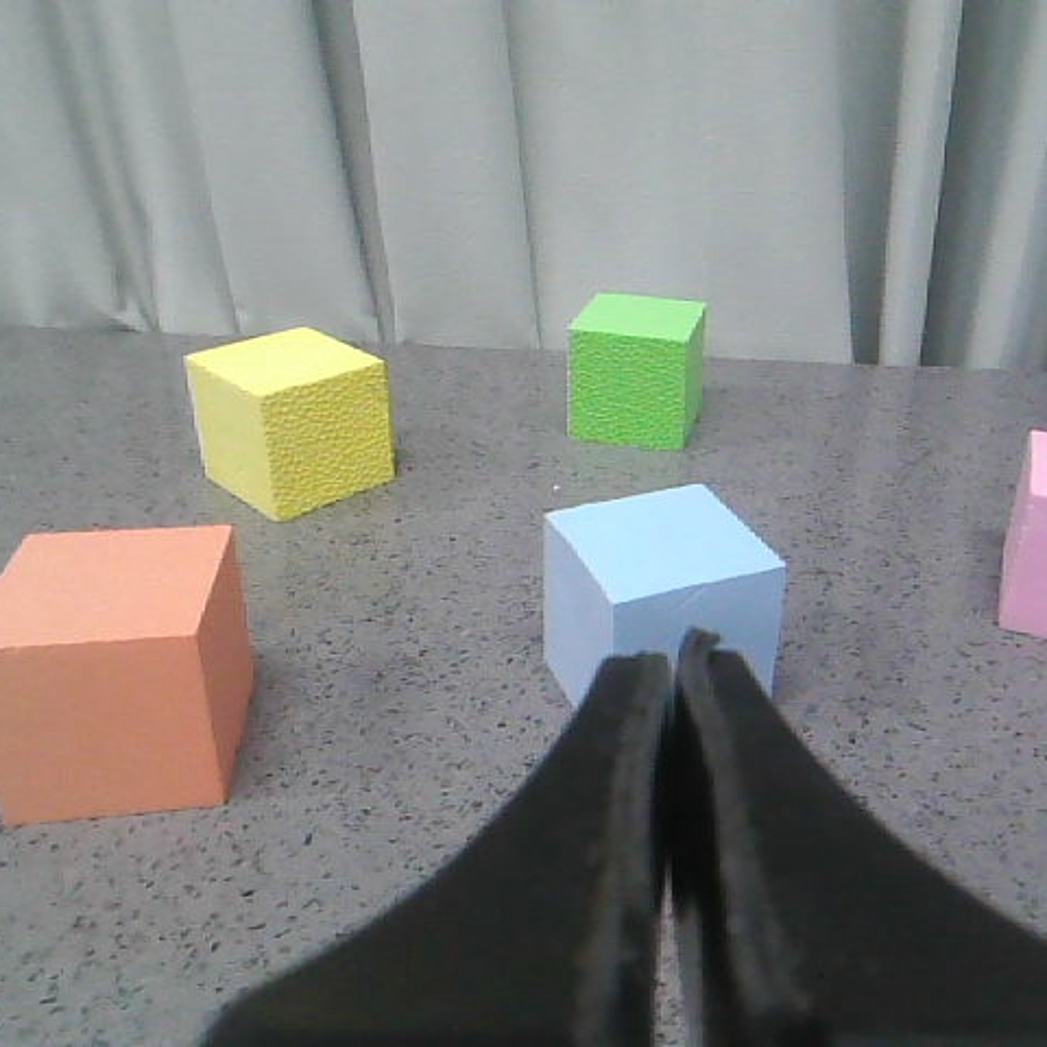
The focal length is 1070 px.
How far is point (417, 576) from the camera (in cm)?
43.0
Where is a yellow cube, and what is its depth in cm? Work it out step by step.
Location: (291, 404)
Edges: (199, 442), (389, 404)
Span in pixels = √((389 − 199)² + (442 − 404)²) = 194 px
Physical span ≈ 8.6 cm
Depth = focal length × physical span / span in pixels = 1070 × 8.6 / 194 = 47.4 cm
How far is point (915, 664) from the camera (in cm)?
39.3
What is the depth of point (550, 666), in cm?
37.8
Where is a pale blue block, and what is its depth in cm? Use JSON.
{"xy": [655, 566], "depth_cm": 33.1}
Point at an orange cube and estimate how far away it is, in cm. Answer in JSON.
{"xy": [112, 670], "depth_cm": 28.9}
